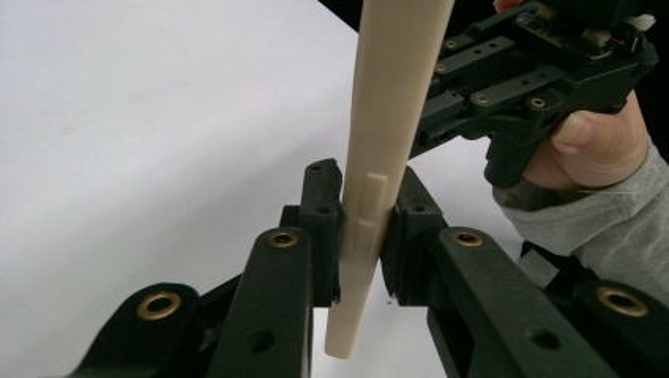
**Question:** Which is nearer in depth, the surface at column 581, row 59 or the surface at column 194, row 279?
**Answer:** the surface at column 581, row 59

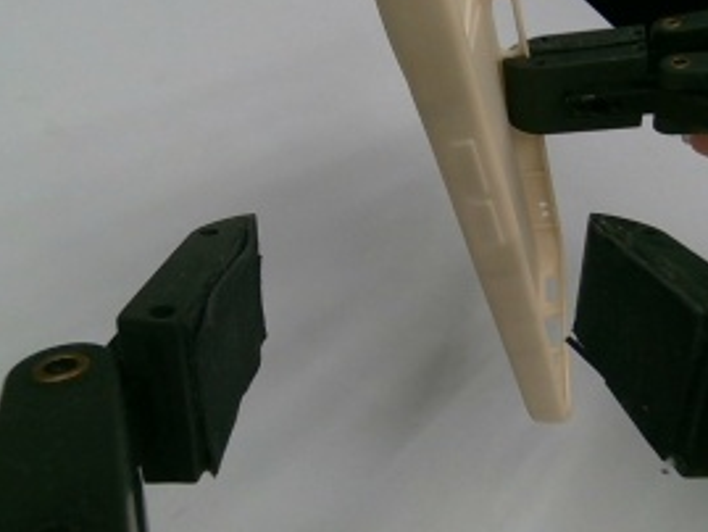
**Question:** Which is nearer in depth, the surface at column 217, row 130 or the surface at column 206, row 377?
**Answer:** the surface at column 206, row 377

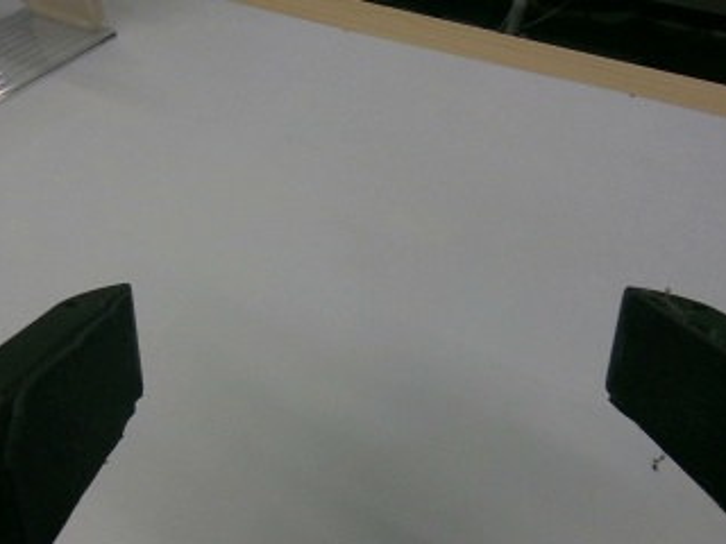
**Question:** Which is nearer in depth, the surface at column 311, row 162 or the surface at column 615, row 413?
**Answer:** the surface at column 615, row 413

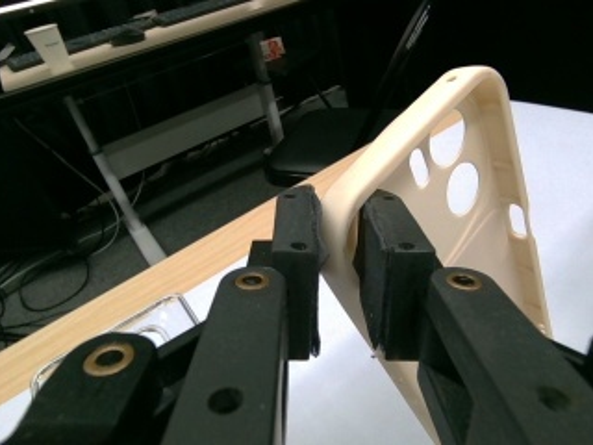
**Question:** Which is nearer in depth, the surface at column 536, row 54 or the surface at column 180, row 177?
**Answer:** the surface at column 536, row 54

